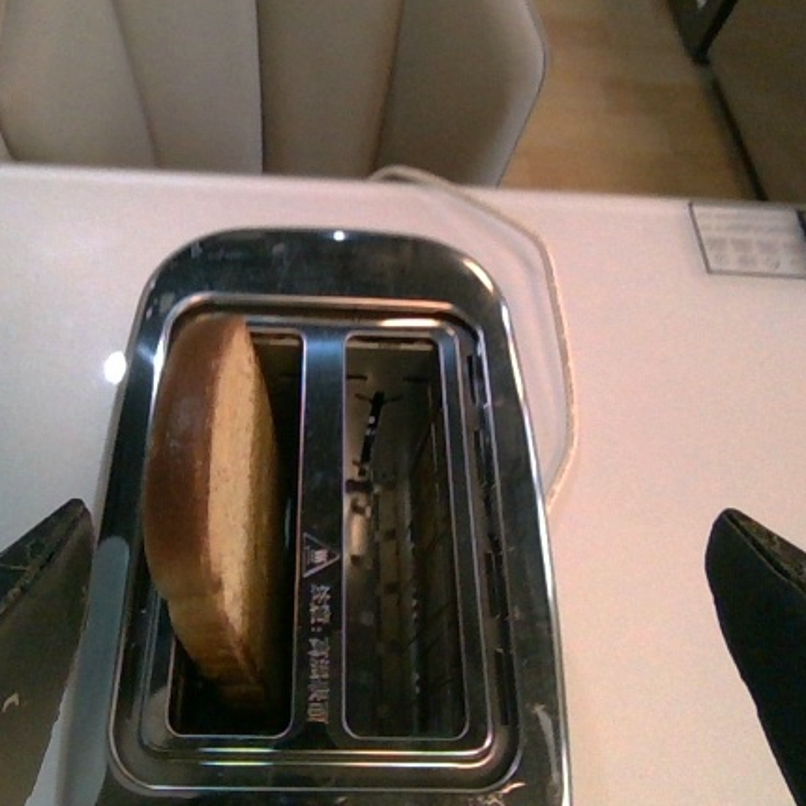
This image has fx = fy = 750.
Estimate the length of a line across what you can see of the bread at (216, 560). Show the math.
Real size ≈ 13.2 cm
Opposite edges: (211, 313), (219, 694)
Apparent size = √((219 - 211)² + (694 - 313)²) = 381 px
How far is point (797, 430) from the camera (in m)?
0.516
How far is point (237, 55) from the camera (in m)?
0.743
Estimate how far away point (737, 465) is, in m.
0.498
